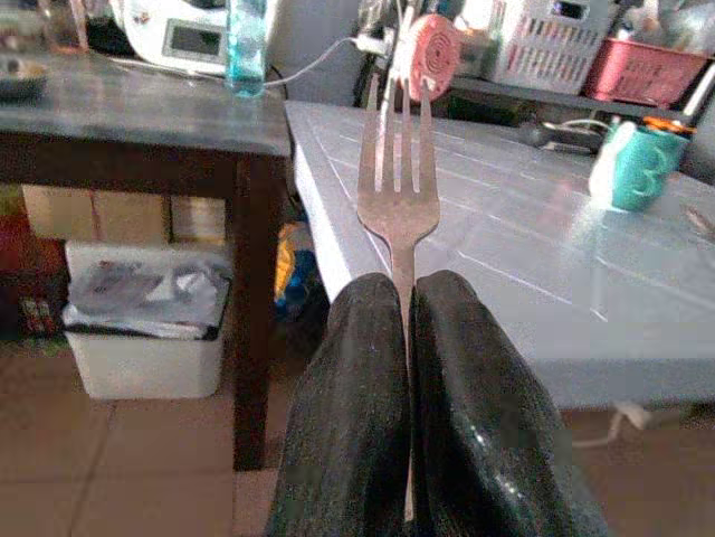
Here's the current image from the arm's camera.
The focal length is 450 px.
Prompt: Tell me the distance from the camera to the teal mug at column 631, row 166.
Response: 20.3 in

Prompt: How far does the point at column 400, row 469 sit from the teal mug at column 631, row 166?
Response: 22.2 in

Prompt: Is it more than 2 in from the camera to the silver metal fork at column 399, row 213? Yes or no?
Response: yes

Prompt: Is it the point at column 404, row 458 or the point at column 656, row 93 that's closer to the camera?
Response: the point at column 404, row 458

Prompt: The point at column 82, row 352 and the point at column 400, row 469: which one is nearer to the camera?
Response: the point at column 400, row 469

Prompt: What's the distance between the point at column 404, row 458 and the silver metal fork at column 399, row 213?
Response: 3.1 in

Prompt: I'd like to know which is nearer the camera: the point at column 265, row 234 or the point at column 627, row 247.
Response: the point at column 627, row 247

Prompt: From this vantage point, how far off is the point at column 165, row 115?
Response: 23.8 in

